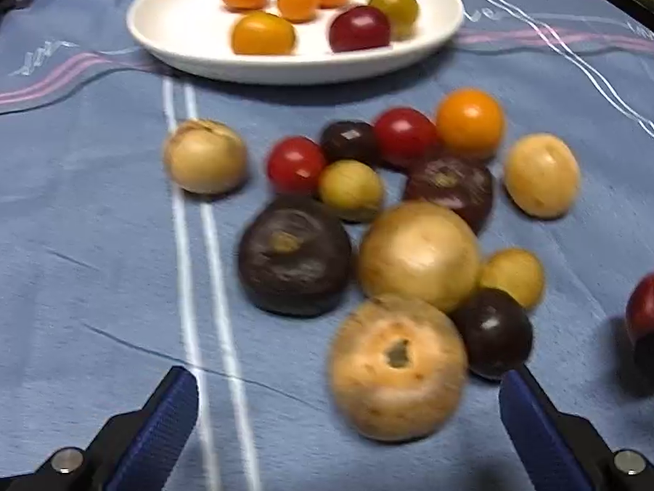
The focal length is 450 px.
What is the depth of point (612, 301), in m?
0.172
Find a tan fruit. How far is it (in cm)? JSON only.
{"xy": [396, 376], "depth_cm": 12.4}
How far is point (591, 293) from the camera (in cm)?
17.4
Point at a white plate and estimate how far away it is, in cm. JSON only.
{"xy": [195, 40], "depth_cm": 29.3}
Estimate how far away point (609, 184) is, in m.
0.219
